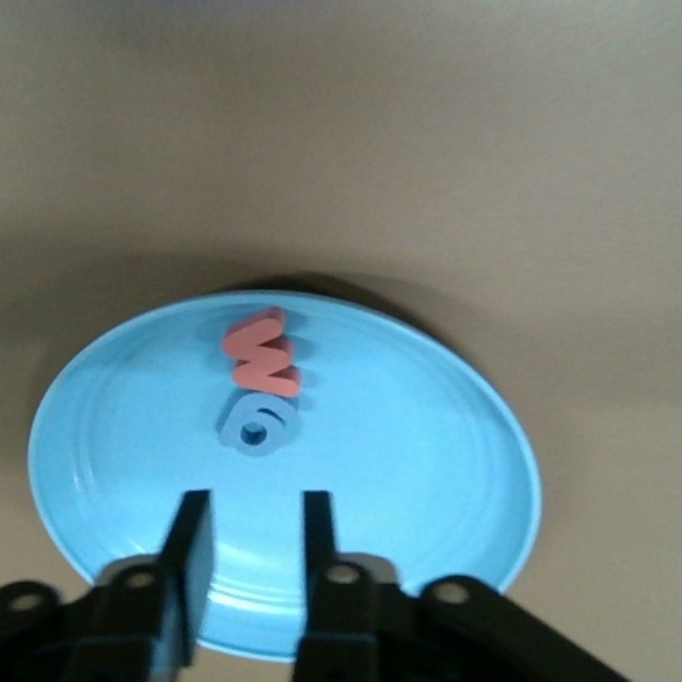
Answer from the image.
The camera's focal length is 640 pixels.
- How much more forward travel do the fingers need to be level with the red letter located at (262, 354)? Roughly is fine. Spell it out.
- seven centimetres
- What side-to-side motion aligns the claw with the blue plate located at (426, 471)? Roughly is fine. Spell it out.
- right by six centimetres
- how much further forward from the jaw tips to the blue plate located at (426, 471)
Roughly is fine. Spell it out.
- nine centimetres
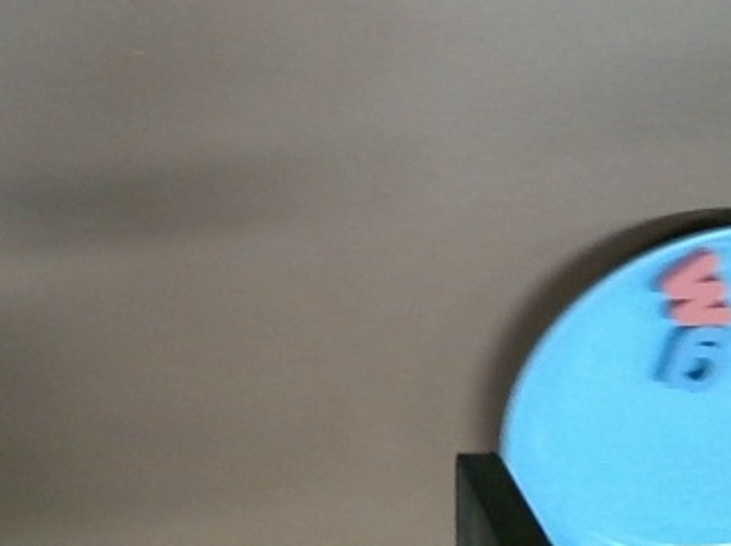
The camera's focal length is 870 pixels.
- How much more forward travel do the fingers need to be level with the blue letter located at (693, 351)? Roughly is fine. Spell it out.
- twenty centimetres
- What side-to-side motion aligns the claw with the red letter located at (700, 279)? Roughly is fine. Spell it out.
- right by nineteen centimetres
- how much further forward from the jaw tips to the red letter located at (700, 279)
Roughly is fine. Spell it out.
- nineteen centimetres
